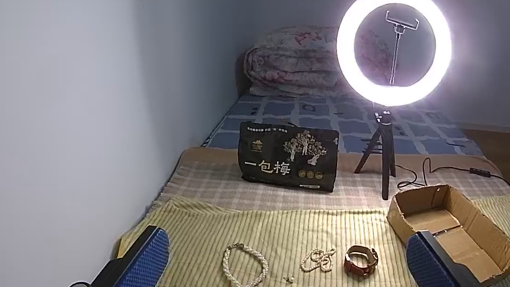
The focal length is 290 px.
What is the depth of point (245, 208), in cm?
61.9
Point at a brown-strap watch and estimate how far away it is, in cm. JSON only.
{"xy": [360, 261], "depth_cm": 48.1}
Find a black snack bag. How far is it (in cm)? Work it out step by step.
Location: (289, 157)
Opposite edges: (238, 148), (337, 161)
Size in pixels = sqrt((337 - 238)**2 + (161 - 148)**2) = 100 px
True size ~ 23.6 cm
Distance = focal length * true size / size in pixels = 290 * 23.6 / 100 = 68.4 cm
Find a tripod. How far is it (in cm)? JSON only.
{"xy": [387, 145], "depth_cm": 65.0}
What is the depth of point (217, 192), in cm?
67.0
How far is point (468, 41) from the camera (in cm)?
162.6
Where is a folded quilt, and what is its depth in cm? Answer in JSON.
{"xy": [294, 59], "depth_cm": 131.4}
